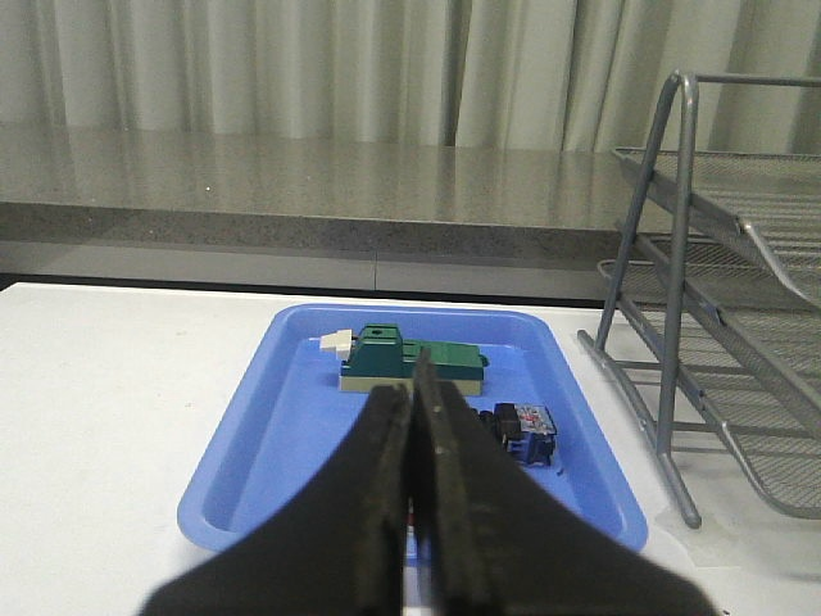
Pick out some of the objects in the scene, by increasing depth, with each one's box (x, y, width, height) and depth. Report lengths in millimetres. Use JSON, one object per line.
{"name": "black mechanical part", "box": [409, 361, 307, 255], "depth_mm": 67}
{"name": "black mechanical part", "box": [142, 386, 268, 230], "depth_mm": 67}
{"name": "blue tray", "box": [178, 304, 469, 247], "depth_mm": 497}
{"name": "green mechanical part", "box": [340, 323, 149, 72], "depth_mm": 522}

